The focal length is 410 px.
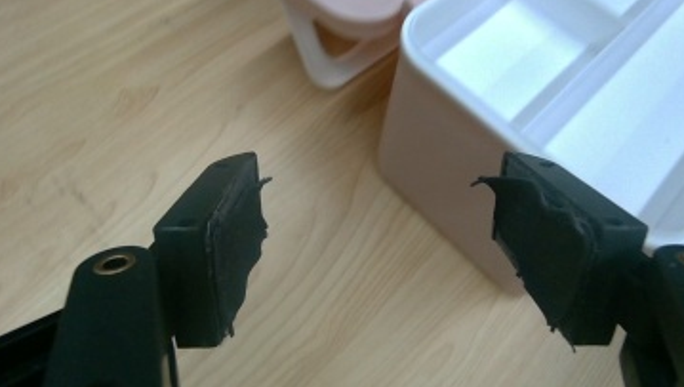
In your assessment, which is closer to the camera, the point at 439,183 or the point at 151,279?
the point at 151,279

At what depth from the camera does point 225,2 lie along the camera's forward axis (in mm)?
370

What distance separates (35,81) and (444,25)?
1.022ft

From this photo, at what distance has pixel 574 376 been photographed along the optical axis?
26.0 cm

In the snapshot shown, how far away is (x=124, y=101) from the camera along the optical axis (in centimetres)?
32.0

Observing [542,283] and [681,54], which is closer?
[542,283]

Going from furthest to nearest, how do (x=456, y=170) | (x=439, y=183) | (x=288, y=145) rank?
(x=288, y=145) → (x=439, y=183) → (x=456, y=170)

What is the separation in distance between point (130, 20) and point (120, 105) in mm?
89

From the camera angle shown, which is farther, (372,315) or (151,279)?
(372,315)

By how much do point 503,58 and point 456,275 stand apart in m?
0.143

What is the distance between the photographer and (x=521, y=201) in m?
0.094

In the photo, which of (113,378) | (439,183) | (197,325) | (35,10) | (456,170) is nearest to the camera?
(113,378)

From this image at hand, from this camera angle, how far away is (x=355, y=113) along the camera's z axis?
0.330 metres

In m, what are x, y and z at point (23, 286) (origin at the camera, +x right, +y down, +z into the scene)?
(-0.200, 0.059, 0.260)

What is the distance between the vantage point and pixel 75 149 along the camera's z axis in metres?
0.301

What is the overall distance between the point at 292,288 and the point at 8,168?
21.8cm

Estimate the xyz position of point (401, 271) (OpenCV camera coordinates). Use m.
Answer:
(0.040, 0.053, 0.280)

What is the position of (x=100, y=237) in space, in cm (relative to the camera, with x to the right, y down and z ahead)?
(-16.1, 2.9, 27.6)

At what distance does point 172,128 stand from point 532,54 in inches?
9.89

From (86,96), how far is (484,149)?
11.76 inches

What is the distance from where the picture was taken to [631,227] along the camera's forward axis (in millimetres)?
71

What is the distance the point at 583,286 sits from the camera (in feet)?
0.246

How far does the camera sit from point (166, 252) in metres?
0.075
